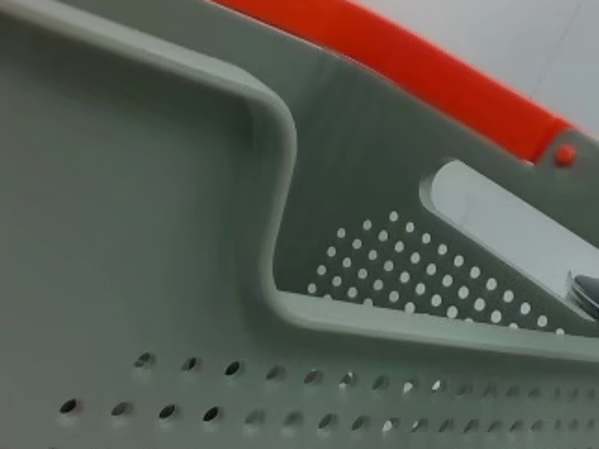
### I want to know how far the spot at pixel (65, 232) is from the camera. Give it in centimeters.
17.1 centimeters

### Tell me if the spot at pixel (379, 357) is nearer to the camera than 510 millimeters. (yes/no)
Yes

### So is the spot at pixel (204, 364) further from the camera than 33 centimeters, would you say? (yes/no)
No

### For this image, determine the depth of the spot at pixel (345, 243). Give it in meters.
0.525 meters

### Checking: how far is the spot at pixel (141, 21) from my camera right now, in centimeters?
45.6 centimeters

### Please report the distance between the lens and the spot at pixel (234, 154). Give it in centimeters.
18.0 centimeters

